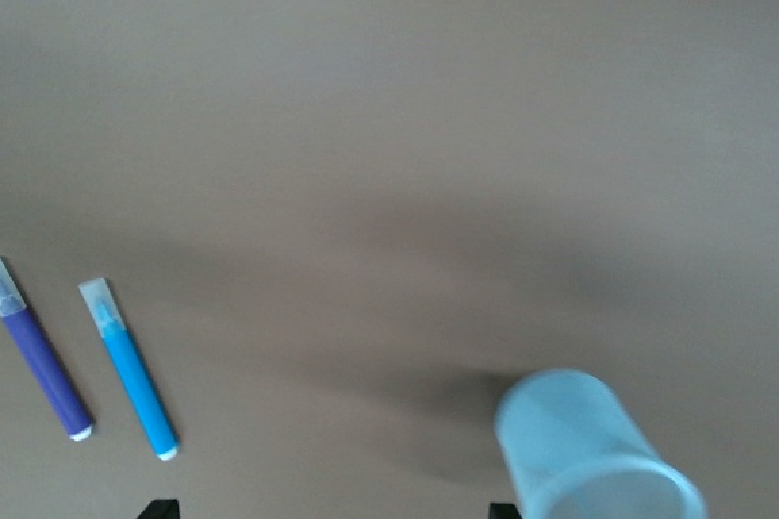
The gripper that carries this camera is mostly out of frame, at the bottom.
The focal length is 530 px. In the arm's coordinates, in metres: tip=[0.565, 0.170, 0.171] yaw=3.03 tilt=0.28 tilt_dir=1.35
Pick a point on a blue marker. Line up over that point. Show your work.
Blue marker: pixel (96, 295)
Where the gripper would land: (363, 311)
Gap right in the image ≈ -0.165 m
Gap up in the image ≈ 0.013 m
Image right, in the arm's axes = (cos(yaw), sin(yaw)) = (cos(3.03), sin(3.03)) = (-0.994, 0.111)
Image up, in the arm's axes = (-sin(yaw), cos(yaw)) = (-0.111, -0.994)
Move = gap right * image right + gap up * image up = -0.165 * (-0.994, 0.111) + 0.013 * (-0.111, -0.994) = (0.163, -0.031) m
New position = tip + move = (0.565, 0.170) + (0.163, -0.031) = (0.728, 0.139) m
Distance to move = sqrt(0.163^2 + (-0.031)^2) = 0.166 m
Already lined up (within 0.02 m)? 0.166 >= 0.02, so no
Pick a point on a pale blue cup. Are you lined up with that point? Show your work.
Pale blue cup: pixel (607, 508)
Where the gripper would land: (363, 311)
Gap right in the image ≈ 0.154 m
Gap up in the image ≈ -0.116 m
Image right, in the arm's axes = (cos(yaw), sin(yaw)) = (cos(3.03), sin(3.03)) = (-0.994, 0.111)
Image up, in the arm's axes = (-sin(yaw), cos(yaw)) = (-0.111, -0.994)
Move = gap right * image right + gap up * image up = 0.154 * (-0.994, 0.111) + (-0.116) * (-0.111, -0.994) = (-0.140, 0.132) m
New position = tip + move = (0.565, 0.170) + (-0.140, 0.132) = (0.425, 0.302) m
Distance to move = sqrt((-0.140)^2 + 0.132^2) = 0.192 m
Lined up (within 0.02 m)? 0.192 >= 0.02, so no
